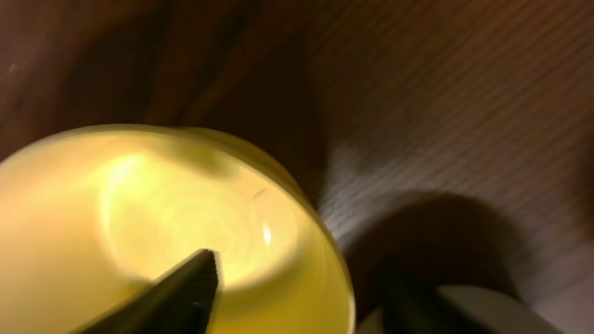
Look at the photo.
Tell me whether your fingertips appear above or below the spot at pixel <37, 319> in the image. above
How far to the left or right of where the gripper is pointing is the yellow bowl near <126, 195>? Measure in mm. 69 mm left
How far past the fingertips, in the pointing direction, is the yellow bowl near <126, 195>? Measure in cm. 3.5 cm
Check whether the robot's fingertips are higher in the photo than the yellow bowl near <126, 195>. no
